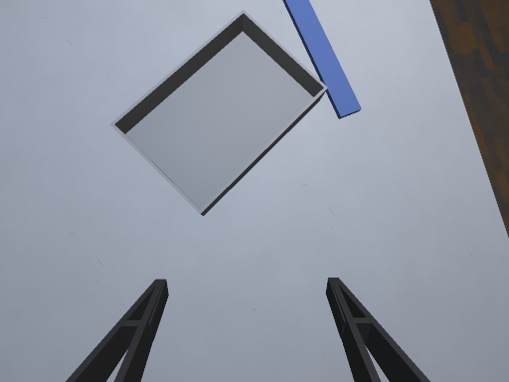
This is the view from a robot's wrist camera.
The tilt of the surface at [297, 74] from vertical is 1 deg.
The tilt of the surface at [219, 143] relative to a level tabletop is 0 deg.
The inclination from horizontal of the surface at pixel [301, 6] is 0 deg.
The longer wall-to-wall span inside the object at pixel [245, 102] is 0.181 m.
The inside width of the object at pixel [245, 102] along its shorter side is 0.119 m.
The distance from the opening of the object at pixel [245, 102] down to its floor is 0.028 m.
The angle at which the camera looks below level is 80 deg.
